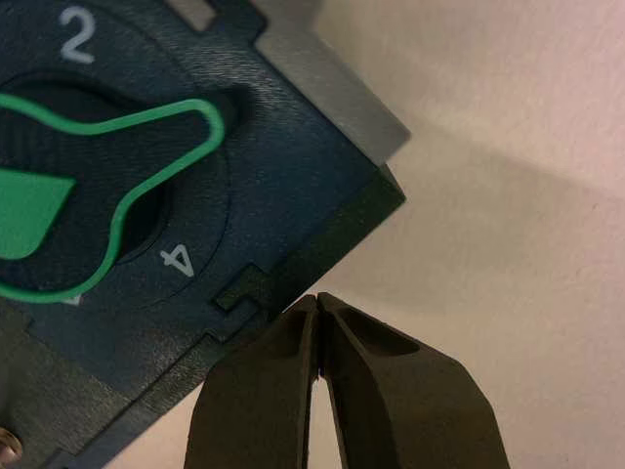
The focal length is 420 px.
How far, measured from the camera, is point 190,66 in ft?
0.295

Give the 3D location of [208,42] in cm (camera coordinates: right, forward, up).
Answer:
(-2.3, 8.8, 4.1)

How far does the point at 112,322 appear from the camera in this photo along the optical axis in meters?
0.113

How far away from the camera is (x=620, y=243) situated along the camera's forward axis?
18.8 centimetres

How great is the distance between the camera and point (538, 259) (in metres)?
0.192

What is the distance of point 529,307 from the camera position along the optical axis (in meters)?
0.202

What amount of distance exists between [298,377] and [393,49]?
131 millimetres

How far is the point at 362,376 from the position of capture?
83 millimetres

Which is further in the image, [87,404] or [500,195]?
[500,195]

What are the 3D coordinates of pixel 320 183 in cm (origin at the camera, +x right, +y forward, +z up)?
(0.2, 10.2, 1.3)

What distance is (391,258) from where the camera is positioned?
0.194 metres

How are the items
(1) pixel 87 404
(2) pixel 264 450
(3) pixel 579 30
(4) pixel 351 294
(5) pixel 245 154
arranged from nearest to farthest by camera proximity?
1. (2) pixel 264 450
2. (5) pixel 245 154
3. (1) pixel 87 404
4. (3) pixel 579 30
5. (4) pixel 351 294

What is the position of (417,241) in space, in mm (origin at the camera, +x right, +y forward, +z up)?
(47, 190, -3)

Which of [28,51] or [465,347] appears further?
[465,347]

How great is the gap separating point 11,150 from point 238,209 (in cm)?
5.1

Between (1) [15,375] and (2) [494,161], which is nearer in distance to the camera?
(1) [15,375]

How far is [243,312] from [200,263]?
0.018m

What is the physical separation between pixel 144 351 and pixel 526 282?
6.62 inches

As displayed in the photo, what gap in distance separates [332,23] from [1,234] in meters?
0.130

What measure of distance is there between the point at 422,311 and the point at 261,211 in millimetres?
128

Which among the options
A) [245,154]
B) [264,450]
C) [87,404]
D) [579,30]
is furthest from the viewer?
[579,30]

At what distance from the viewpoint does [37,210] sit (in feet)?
0.290

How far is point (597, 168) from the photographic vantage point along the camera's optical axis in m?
0.176
